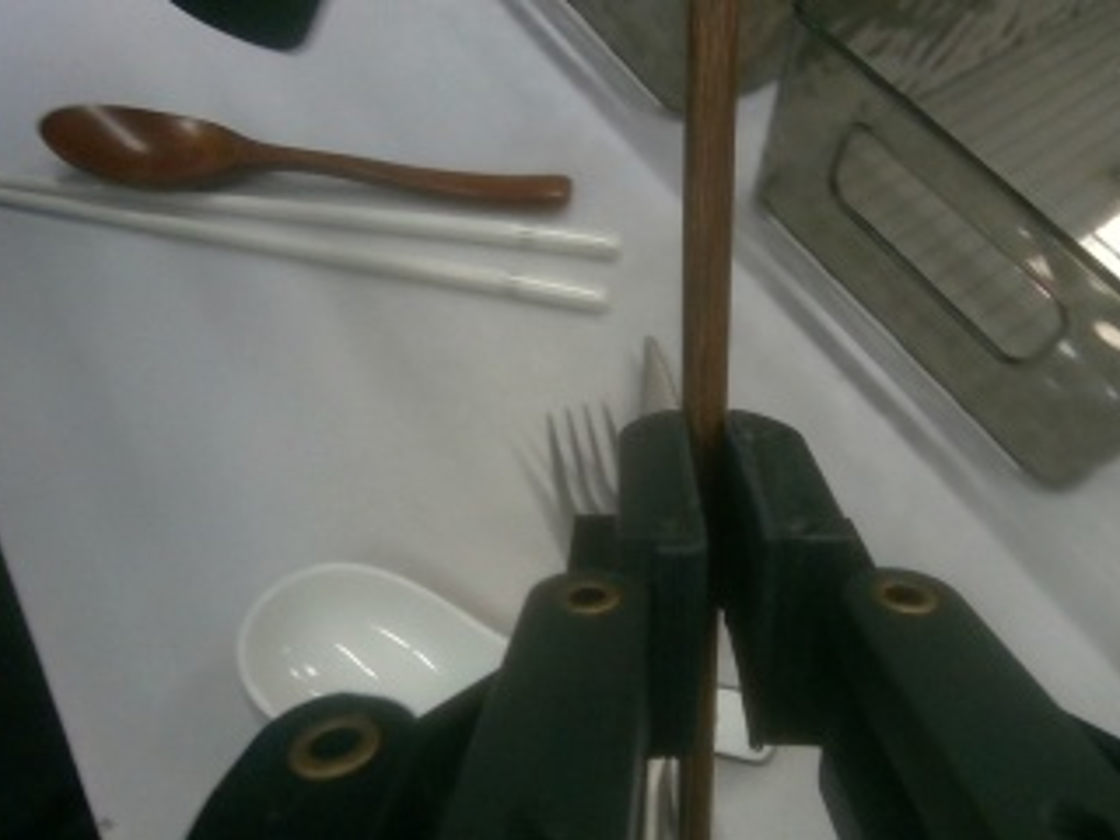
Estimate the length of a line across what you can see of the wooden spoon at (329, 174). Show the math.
True span ≈ 17.9 cm
Edge pixels: (41, 133), (558, 207)
Apparent span = √((558 − 41)² + (207 − 133)²) = 522 px
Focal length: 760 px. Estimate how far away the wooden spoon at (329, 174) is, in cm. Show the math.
Distance = focal length × true span ÷ apparent span = 760 × 17.9 ÷ 522 = 26.1 cm
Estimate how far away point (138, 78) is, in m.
0.30
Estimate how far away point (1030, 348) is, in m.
0.21
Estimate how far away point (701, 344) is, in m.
0.08
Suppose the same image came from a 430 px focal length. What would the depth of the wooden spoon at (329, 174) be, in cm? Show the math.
Distance = focal length × true span ÷ apparent span = 430 × 17.9 ÷ 522 = 14.7 cm
